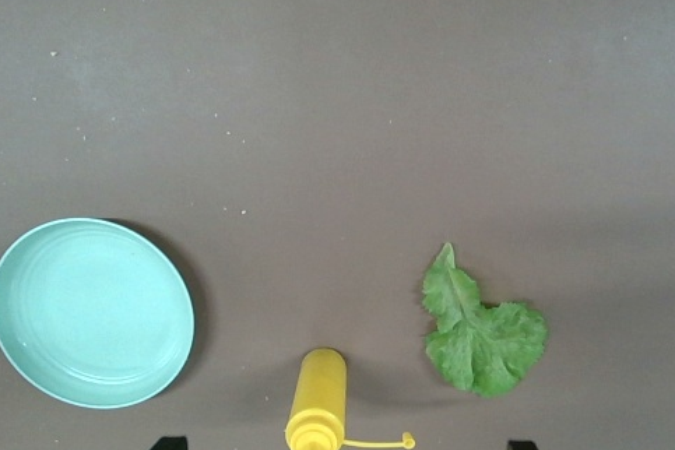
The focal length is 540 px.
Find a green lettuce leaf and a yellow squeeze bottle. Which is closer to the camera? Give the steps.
Green lettuce leaf: at (481, 333), depth ~ 55.4 cm
Yellow squeeze bottle: at (317, 405), depth ~ 45.2 cm
Depths: 45.2 < 55.4
Answer: yellow squeeze bottle
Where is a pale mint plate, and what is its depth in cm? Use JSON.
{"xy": [92, 312], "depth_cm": 55.1}
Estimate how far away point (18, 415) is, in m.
0.581
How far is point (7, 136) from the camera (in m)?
0.513
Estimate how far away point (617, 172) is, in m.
0.532
